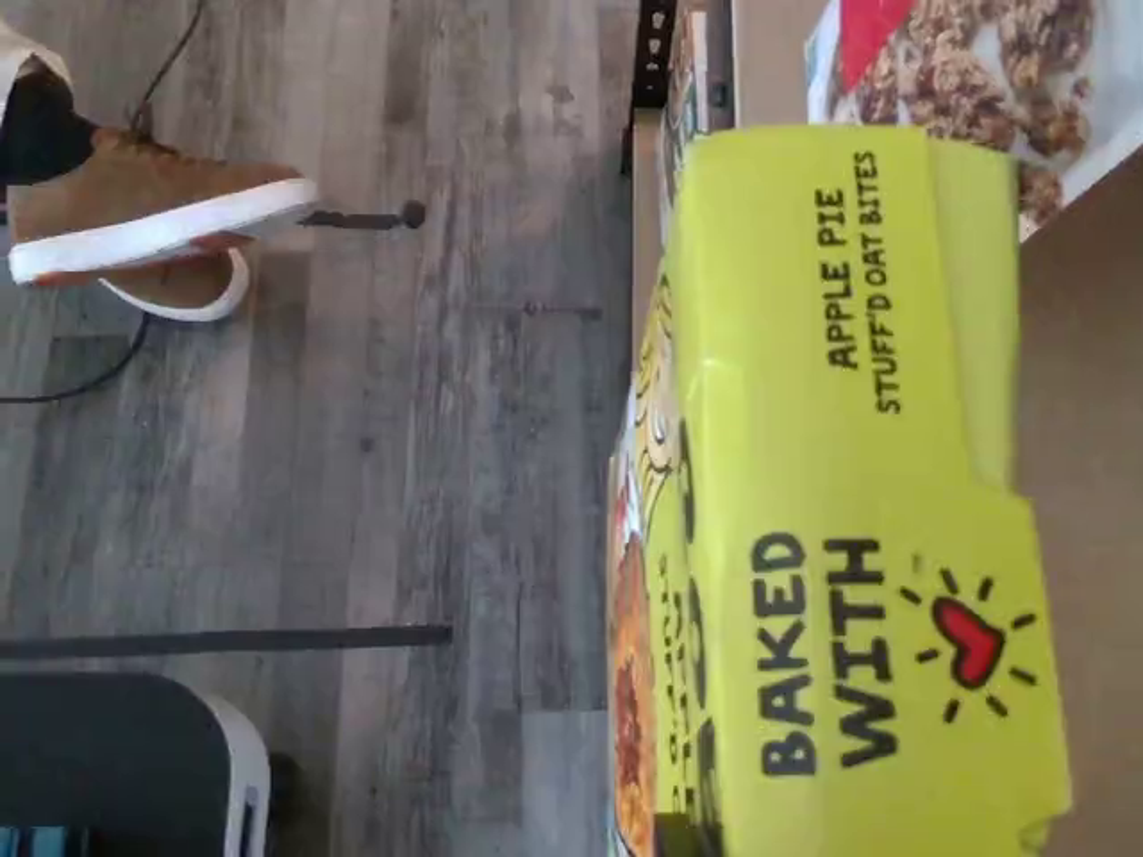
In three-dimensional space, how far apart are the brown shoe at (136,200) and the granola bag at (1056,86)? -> 37 inches
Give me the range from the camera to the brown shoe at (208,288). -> 44 inches
